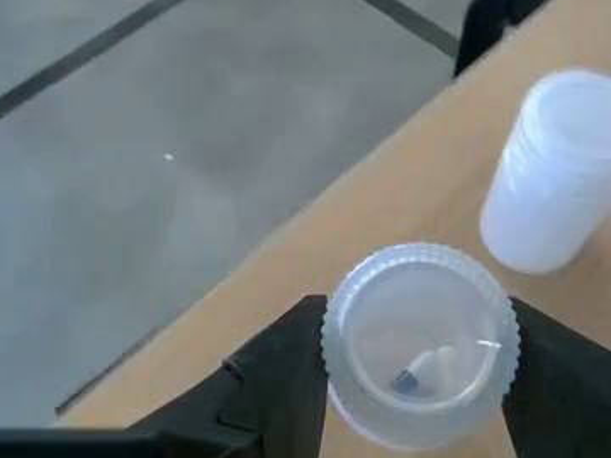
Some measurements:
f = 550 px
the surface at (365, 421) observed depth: 4 inches
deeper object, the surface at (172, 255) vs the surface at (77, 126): The surface at (77, 126)
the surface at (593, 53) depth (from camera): 8 inches
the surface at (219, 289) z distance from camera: 7 inches
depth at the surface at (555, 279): 7 inches
